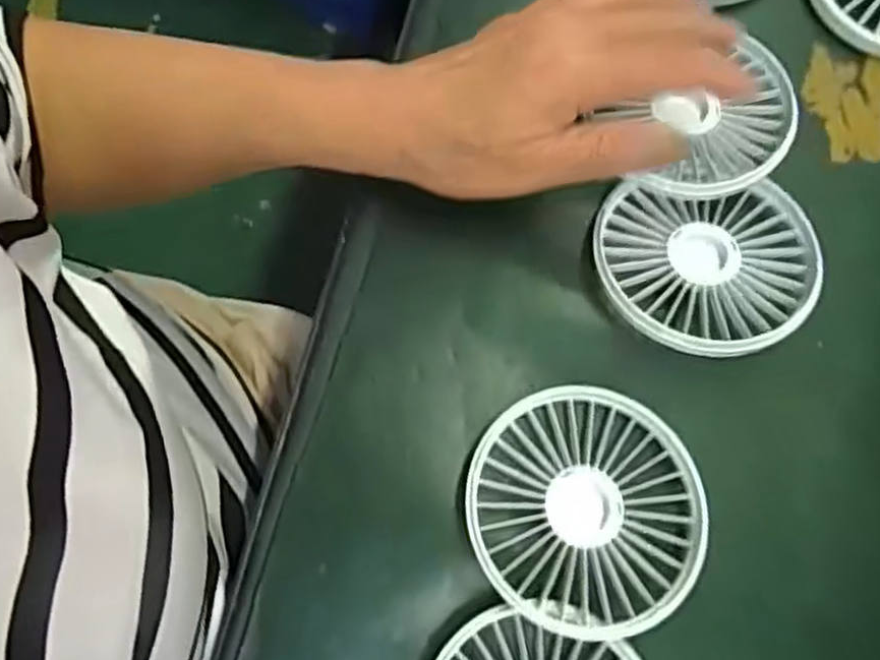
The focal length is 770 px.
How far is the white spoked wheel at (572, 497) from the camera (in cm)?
29.9
